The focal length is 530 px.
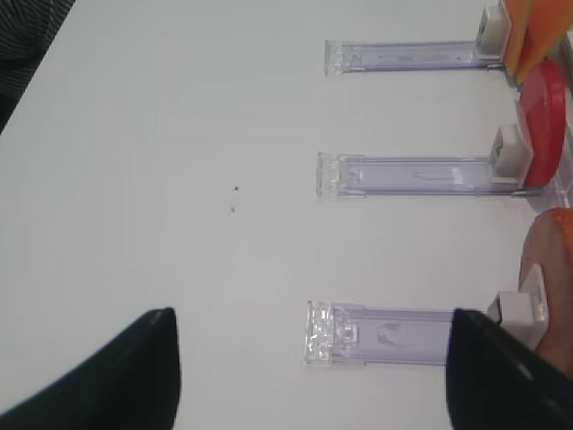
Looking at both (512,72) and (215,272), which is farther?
(512,72)

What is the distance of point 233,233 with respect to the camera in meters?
0.386

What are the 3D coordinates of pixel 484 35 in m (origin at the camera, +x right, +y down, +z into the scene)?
(0.166, -0.150, 0.442)

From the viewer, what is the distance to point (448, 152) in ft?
1.324

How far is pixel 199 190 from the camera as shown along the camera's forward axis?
41.1 cm

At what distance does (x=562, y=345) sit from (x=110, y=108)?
396 mm

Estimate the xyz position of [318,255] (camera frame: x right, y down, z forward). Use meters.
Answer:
(0.022, 0.028, 0.366)

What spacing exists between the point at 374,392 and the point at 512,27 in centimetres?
30.4

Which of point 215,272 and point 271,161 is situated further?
point 271,161

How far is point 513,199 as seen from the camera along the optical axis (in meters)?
0.373

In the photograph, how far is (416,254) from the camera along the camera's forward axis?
35.7cm

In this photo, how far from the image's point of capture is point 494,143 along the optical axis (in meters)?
0.375

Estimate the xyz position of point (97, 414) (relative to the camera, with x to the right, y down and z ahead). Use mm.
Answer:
(-27, 28, 78)

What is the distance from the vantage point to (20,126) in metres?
0.478

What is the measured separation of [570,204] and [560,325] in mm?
149

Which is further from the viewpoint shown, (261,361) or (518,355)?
(261,361)

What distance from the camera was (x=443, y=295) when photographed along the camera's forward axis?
1.109 feet

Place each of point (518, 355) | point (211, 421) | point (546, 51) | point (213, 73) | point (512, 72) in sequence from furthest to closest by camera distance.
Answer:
point (213, 73)
point (512, 72)
point (546, 51)
point (211, 421)
point (518, 355)

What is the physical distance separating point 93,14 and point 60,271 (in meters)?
0.312

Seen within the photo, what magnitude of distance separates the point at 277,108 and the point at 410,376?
0.806ft

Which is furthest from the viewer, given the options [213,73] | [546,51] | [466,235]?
[213,73]

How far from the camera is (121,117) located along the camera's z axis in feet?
1.540

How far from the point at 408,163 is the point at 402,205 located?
0.127ft
